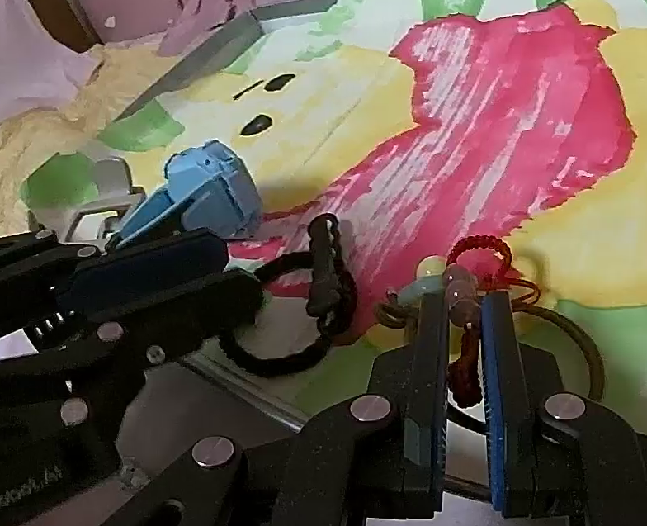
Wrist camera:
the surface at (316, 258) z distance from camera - 188 mm.
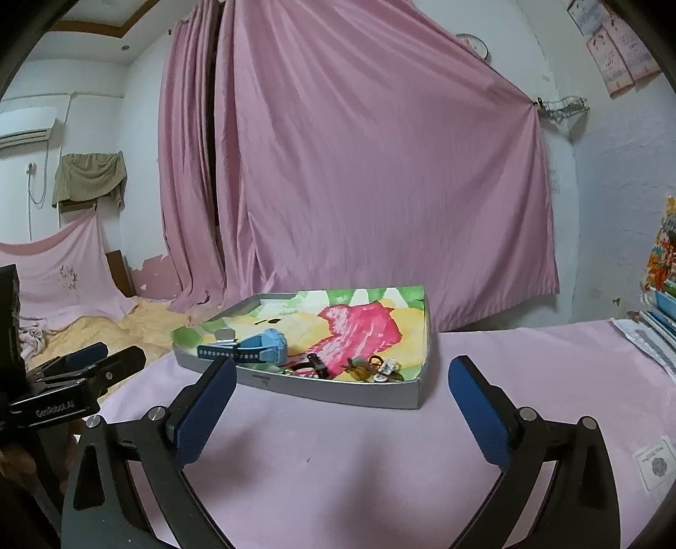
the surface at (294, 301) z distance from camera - 506 mm.
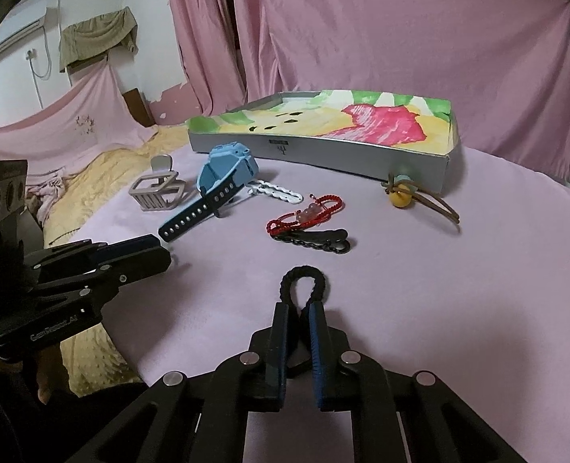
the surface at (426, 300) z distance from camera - 121 mm.
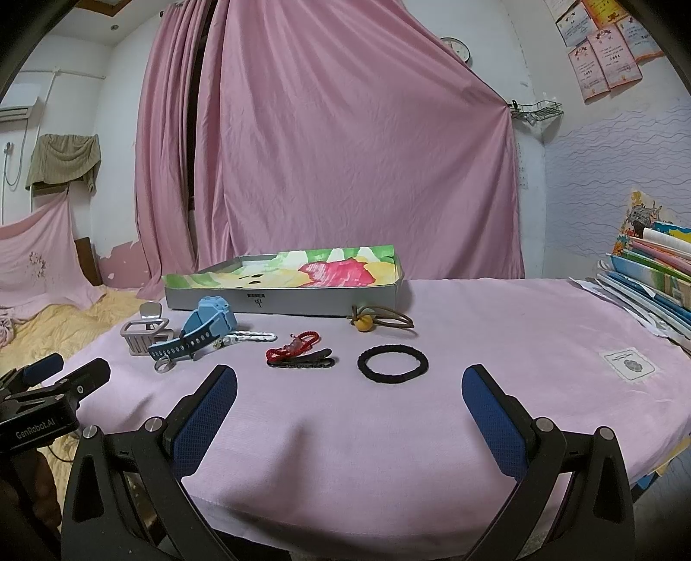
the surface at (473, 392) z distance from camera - 96 mm.
